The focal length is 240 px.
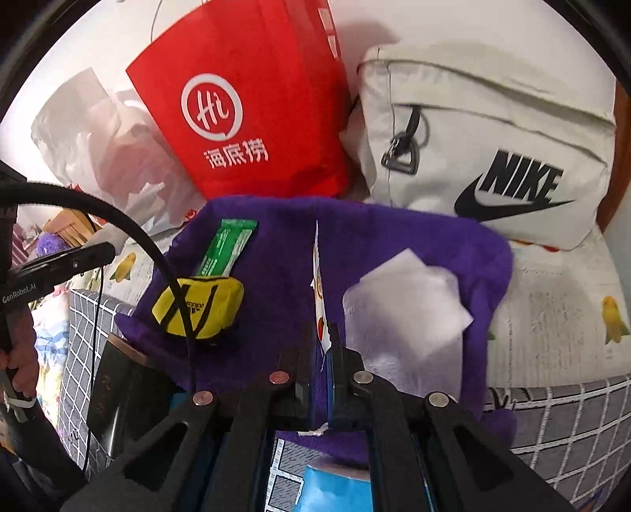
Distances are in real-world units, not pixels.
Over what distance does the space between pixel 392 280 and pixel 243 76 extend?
0.219m

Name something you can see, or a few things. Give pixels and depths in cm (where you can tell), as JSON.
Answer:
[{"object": "purple towel", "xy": [394, 236], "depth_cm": 22.0}, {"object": "fruit-print sachet", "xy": [318, 292]}]

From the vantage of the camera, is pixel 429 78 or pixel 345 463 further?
pixel 429 78

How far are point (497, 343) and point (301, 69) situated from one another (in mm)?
284

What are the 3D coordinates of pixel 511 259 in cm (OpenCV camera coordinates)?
(15.6, -0.7, 15.3)

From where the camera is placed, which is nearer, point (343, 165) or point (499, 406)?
point (499, 406)

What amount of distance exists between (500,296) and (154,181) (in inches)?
17.37

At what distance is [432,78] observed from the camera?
14.2cm

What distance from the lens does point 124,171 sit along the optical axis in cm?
24.4

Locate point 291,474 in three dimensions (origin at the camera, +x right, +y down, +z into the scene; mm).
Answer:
(-23, 162, 138)

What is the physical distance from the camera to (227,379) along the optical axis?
0.599ft

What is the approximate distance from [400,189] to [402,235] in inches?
1.71

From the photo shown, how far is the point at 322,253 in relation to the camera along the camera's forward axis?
24.4 cm

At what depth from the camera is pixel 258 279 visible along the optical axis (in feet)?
0.805

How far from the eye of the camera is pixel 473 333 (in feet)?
0.461

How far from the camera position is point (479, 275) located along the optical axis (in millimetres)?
160

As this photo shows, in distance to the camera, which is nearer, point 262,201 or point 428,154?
point 428,154

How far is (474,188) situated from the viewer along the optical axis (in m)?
0.173
